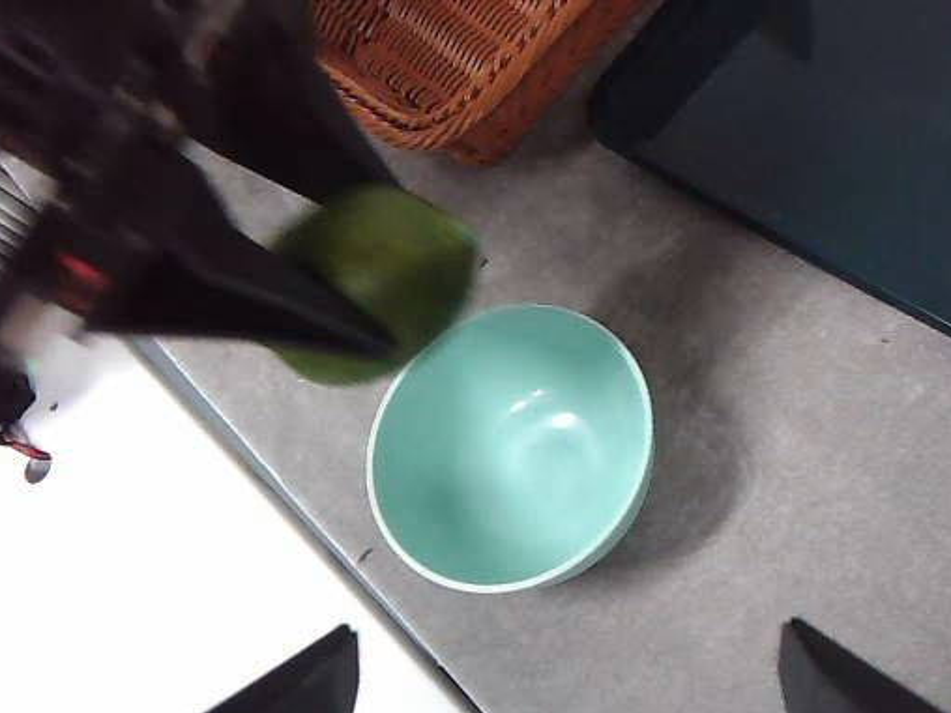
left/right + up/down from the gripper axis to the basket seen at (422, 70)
To center the basket seen at (422, 70) on the tool axis, the gripper moves 3.3 in to the left and 3.8 in up.
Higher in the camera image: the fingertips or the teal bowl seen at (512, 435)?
The teal bowl seen at (512, 435) is higher in the camera image.
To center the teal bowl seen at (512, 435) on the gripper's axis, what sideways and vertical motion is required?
Aligning the claw with the teal bowl seen at (512, 435) in gripper coordinates takes 1.0 in to the left and 2.5 in down.
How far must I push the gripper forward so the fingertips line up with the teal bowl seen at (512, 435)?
Projected onto the approach axis, the distance from the fingertips to the teal bowl comes to 10.2 in.
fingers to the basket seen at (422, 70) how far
The straight-line distance between the gripper tips and the basket is 17.5 in.
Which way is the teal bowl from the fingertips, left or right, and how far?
Centering the tool tip on the teal bowl calls for a sideways translation of 1.0 in to the left.
